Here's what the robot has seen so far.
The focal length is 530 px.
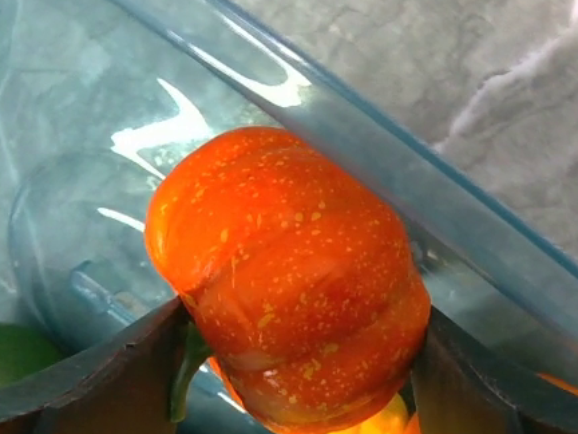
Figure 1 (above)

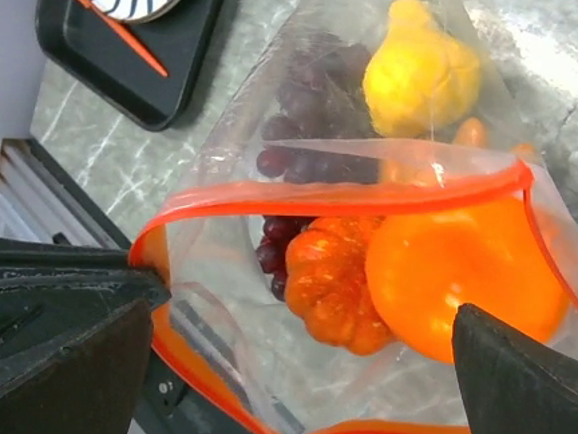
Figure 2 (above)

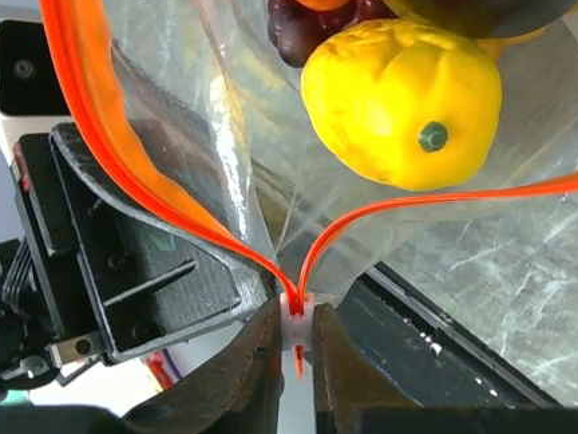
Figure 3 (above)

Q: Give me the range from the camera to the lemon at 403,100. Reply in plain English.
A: The image puts the lemon at 403,100 at a depth of 5.8 in.
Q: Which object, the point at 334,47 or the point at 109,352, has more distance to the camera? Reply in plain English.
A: When the point at 334,47 and the point at 109,352 are compared by camera distance, the farther is the point at 109,352.
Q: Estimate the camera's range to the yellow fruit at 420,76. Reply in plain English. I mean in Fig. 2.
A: The yellow fruit at 420,76 has a depth from the camera of 11.2 in.
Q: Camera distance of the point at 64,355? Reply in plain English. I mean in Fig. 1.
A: The distance between the lens and the point at 64,355 is 8.9 in.
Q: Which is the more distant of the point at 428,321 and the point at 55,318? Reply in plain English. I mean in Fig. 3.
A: Of the point at 428,321 and the point at 55,318, the more distant from the viewpoint is the point at 428,321.
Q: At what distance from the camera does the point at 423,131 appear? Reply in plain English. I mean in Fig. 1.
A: The image puts the point at 423,131 at a depth of 6.2 in.
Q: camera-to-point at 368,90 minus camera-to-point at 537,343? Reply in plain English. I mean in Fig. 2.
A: The additional distance from the camera to the point at 368,90, beyond the point at 537,343, is 7.7 in.
